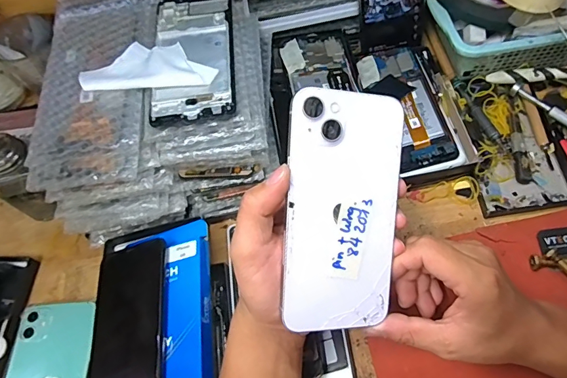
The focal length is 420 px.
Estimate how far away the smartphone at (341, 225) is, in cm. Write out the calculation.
Edge pixels: (349, 91), (332, 330)
Real span across the line of sight ≈ 16.0 cm
Span in the image = √((349 − 332)² + (330 − 91)²) = 240 px
Depth = focal length × real span / span in the image = 420 × 16.0 / 240 = 28.0 cm
